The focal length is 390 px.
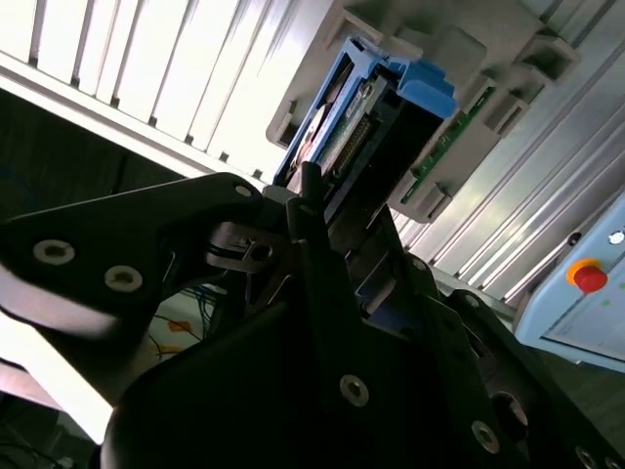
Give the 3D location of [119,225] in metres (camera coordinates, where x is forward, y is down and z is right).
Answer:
(0.081, -0.001, -0.040)

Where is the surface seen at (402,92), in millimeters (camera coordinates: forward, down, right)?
(117, -42, 28)

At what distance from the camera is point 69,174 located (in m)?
1.303

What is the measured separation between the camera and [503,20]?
33.3cm

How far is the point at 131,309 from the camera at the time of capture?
66 millimetres

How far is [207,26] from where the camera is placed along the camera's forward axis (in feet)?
1.144

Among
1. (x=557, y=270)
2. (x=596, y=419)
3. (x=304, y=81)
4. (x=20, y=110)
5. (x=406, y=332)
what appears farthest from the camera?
(x=596, y=419)

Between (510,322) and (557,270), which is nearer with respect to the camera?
(557,270)

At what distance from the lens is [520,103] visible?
0.346m

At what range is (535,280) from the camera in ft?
1.598

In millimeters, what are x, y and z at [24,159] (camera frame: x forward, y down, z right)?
(1282, -243, -963)

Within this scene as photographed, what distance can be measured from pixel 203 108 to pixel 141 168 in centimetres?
101.5

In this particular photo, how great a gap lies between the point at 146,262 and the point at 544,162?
0.439 metres

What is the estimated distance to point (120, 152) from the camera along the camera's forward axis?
1262mm

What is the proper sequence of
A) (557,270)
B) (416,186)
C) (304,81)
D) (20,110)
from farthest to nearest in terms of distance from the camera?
(20,110) > (557,270) > (416,186) > (304,81)

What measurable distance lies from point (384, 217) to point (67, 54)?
0.377 m

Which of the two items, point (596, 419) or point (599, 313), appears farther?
point (596, 419)

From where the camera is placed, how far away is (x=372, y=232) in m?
0.142

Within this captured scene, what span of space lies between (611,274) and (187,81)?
504 millimetres

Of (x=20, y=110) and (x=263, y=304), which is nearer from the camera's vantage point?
(x=263, y=304)

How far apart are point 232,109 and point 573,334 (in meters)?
0.495

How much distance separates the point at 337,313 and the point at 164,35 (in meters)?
0.365

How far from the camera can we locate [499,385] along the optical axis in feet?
0.336
